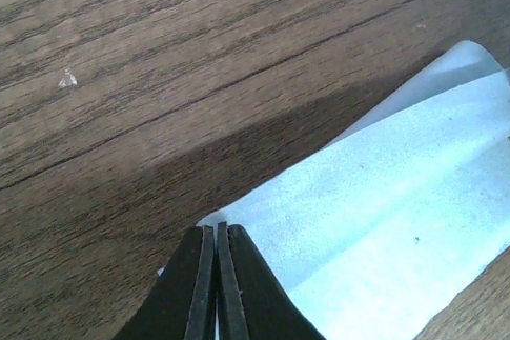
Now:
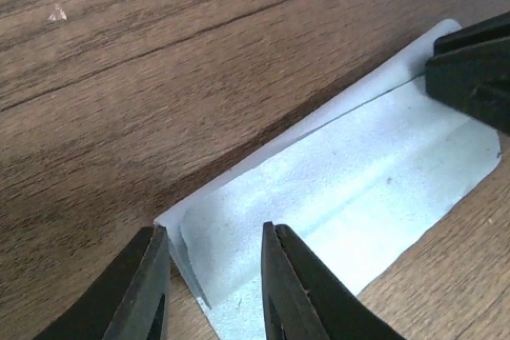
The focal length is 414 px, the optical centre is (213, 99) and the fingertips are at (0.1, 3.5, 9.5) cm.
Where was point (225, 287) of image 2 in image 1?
out of view
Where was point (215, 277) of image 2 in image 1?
out of view
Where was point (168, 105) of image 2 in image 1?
[183, 171]
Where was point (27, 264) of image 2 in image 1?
out of view
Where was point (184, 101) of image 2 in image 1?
[199, 166]
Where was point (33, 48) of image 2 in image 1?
[43, 118]
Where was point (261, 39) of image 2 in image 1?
[279, 94]
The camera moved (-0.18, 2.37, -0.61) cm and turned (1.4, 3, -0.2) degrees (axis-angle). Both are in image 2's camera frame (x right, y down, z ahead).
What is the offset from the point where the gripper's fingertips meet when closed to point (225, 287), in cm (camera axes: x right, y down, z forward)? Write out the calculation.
Match in image 1: out of view, so can't triangulate
Estimated depth ≈ 11.5 cm
Right of the camera = (x − centre x) × depth / focal length = (225 − 213) × 11.5 / 414 = 0.3 cm
Down from the camera = (y − centre y) × depth / focal length = (287 − 99) × 11.5 / 414 = 5.2 cm
From the fingertips = (right, down, depth) − fingertips = (0.3, 5.2, 11.5) − (0.1, 3.5, 9.5) = (0.2, 1.7, 2.0) cm
Is that point where the fingertips would close? no
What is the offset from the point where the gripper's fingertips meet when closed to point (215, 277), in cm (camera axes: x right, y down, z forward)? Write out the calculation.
Match in image 1: out of view, so can't triangulate
Estimated depth ≈ 11.2 cm
Right of the camera = (x − centre x) × depth / focal length = (215 − 213) × 11.2 / 414 = 0.1 cm
Down from the camera = (y − centre y) × depth / focal length = (277 − 99) × 11.2 / 414 = 4.8 cm
From the fingertips = (right, down, depth) − fingertips = (0.1, 4.8, 11.2) − (0.1, 3.5, 9.5) = (0.0, 1.3, 1.7) cm
Is that point where the fingertips would close? no
